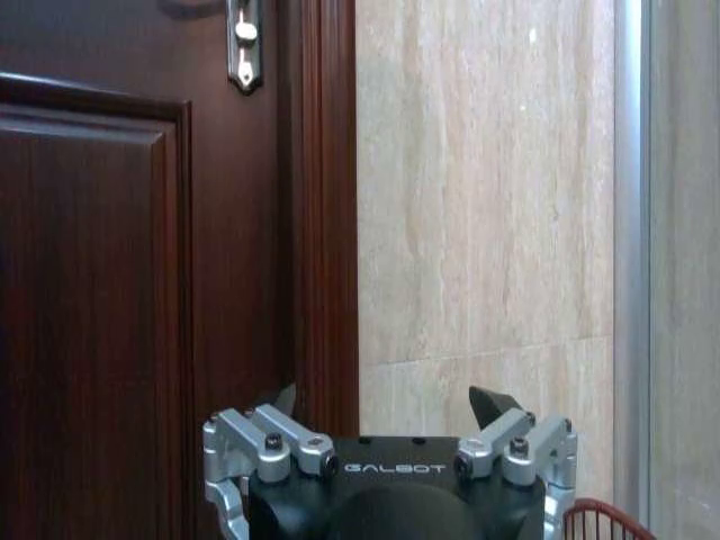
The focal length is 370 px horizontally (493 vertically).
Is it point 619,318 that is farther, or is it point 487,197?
point 619,318

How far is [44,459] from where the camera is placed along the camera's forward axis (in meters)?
0.446

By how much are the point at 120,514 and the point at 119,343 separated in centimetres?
16.8

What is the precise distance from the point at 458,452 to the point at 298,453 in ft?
0.189

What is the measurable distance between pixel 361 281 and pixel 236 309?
0.598 ft

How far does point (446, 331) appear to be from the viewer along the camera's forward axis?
0.525 metres

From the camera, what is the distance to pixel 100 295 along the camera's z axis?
462mm

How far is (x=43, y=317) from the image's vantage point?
443 millimetres

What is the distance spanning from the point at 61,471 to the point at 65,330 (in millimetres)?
131

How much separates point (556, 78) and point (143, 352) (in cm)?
69.2

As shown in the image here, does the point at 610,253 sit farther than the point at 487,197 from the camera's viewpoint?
Yes

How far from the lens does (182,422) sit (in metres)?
0.495

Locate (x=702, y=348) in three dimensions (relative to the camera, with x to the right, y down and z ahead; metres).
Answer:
(0.681, 0.117, 0.741)

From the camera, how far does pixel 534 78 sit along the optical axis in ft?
1.919

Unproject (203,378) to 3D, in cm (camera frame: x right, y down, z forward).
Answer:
(-22.2, 11.0, 50.3)

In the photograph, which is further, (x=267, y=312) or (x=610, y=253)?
(x=610, y=253)

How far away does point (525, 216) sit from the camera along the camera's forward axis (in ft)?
1.895

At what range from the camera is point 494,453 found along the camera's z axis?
13.4 cm

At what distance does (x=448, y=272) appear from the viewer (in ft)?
1.727

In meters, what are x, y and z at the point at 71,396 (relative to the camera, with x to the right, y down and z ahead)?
(-0.363, 0.117, 0.453)

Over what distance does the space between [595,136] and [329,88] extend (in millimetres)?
480
